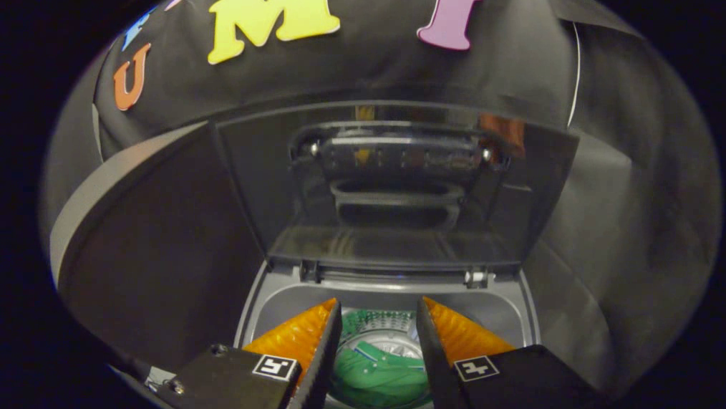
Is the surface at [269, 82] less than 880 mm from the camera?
yes

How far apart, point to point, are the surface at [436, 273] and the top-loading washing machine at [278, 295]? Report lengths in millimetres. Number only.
201

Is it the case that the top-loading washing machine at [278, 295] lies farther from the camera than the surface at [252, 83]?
no

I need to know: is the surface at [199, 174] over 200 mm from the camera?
yes

